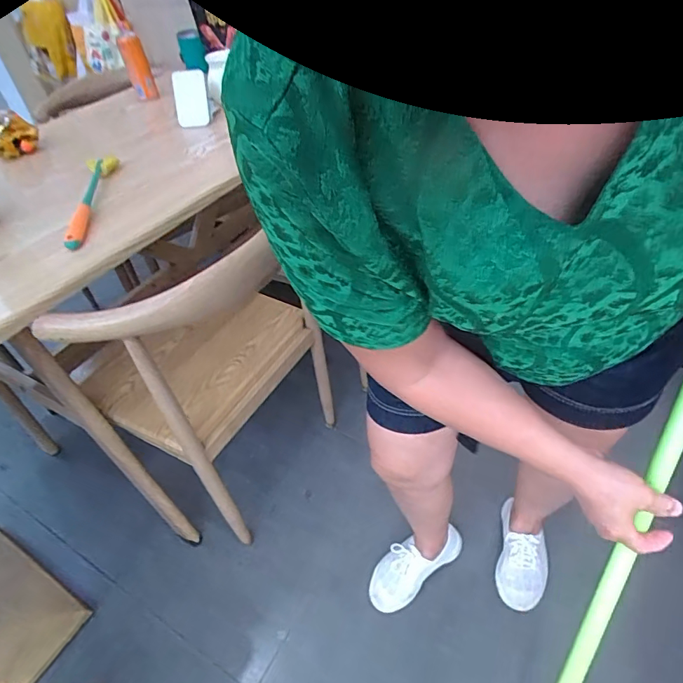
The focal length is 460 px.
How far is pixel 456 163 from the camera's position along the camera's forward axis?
0.223m

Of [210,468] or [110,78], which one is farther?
[110,78]

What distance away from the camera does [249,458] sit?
1.201 m

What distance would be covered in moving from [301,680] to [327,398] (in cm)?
59.9

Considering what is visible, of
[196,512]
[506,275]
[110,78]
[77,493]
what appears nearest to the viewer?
[506,275]

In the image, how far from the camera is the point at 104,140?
41.85 inches

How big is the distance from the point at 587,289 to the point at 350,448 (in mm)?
1030

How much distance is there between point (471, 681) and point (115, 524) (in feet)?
2.918

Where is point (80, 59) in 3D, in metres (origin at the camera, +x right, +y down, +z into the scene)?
(-0.883, -0.956, 1.548)

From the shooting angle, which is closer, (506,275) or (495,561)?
(506,275)

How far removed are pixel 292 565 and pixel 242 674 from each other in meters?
0.225

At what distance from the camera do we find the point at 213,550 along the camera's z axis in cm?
106.5

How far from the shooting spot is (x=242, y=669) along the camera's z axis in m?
0.915

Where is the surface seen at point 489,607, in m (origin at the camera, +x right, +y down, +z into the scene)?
(0.308, 0.553, 0.950)

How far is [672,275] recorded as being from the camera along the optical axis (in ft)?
0.839

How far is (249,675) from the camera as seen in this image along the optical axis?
0.906 meters

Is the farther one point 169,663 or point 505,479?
point 505,479

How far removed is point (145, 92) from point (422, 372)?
3.589ft

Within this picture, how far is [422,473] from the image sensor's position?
2.302ft

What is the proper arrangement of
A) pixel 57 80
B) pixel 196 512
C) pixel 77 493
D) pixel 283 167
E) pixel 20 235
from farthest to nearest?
pixel 57 80 → pixel 77 493 → pixel 196 512 → pixel 20 235 → pixel 283 167

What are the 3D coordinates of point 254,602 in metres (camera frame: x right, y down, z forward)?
(-0.190, 0.574, 1.004)

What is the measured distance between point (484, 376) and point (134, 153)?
33.88 inches

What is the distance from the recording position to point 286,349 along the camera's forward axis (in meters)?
0.979
